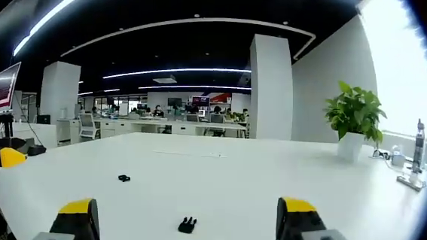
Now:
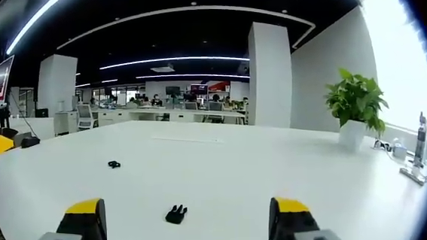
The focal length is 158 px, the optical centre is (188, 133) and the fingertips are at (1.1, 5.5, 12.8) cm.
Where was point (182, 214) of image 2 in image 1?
[192, 224]
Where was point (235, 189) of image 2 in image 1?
[240, 202]
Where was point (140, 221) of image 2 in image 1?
[153, 232]
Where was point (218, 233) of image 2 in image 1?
out of view
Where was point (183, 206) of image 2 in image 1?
[192, 218]
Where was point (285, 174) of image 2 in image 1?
[286, 187]
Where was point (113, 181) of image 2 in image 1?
[123, 194]
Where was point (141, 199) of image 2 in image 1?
[153, 212]
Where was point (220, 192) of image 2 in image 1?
[226, 205]
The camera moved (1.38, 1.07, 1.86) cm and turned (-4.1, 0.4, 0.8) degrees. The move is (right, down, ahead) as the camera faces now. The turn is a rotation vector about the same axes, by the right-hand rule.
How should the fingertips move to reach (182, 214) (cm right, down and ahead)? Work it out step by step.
Match in image 1: (192, 224)
Lens distortion: too large to triangulate
Estimated depth ≈ 17.7 cm
Right of the camera ≈ -0.7 cm
Down from the camera ≈ 10.0 cm
Offset = (right, down, depth) - fingertips = (-0.7, 10.0, 17.7) - (1.1, 5.5, 12.8) = (-1.8, 4.5, 4.9) cm
If I closed now, would that point be between the fingertips? no
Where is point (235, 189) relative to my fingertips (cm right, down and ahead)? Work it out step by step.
Match in image 1: (240, 202)
Lens distortion: too large to triangulate
Estimated depth ≈ 24.9 cm
Right of the camera ≈ 8.0 cm
Down from the camera ≈ 9.7 cm
Offset = (right, down, depth) - fingertips = (8.0, 9.7, 24.9) - (1.1, 5.5, 12.8) = (6.9, 4.2, 12.1) cm
If I closed now, would that point be between the fingertips? no
